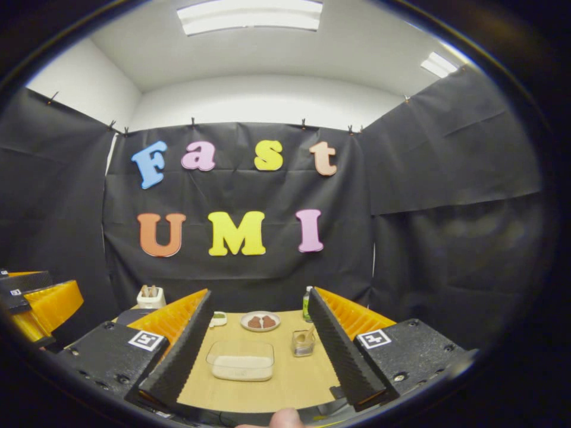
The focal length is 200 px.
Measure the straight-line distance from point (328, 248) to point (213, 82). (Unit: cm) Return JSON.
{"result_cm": 236.9}

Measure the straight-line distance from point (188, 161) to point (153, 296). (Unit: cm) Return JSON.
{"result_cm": 95.3}

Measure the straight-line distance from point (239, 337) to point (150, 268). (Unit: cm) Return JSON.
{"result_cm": 72.8}

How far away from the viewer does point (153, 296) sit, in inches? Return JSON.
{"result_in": 26.2}

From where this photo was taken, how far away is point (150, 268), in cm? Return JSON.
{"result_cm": 90.5}

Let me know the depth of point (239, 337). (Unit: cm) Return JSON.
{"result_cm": 64.7}

